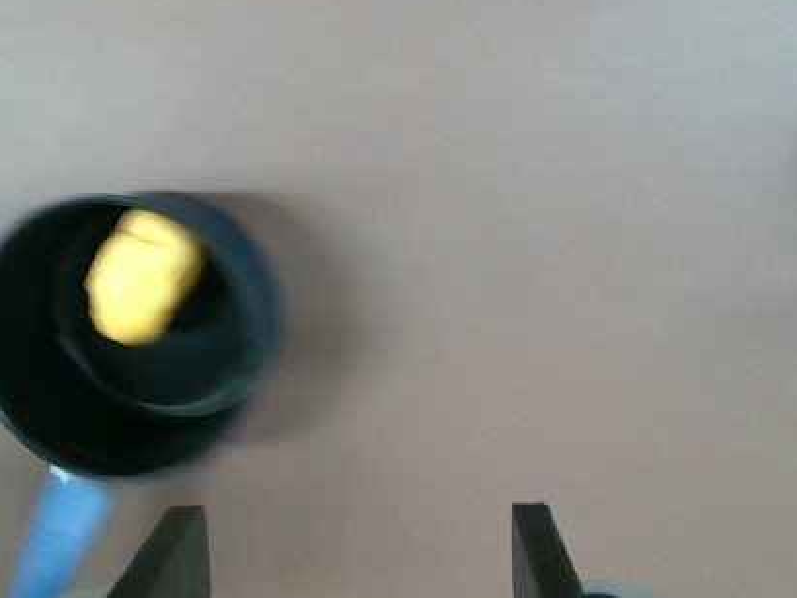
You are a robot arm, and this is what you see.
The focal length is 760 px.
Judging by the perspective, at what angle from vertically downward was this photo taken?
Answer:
approx. 14°
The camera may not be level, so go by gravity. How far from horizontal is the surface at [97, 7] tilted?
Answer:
approx. 0°
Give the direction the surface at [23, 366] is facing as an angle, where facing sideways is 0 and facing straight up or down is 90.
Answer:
approx. 5°
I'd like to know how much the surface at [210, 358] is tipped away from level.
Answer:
approx. 4°
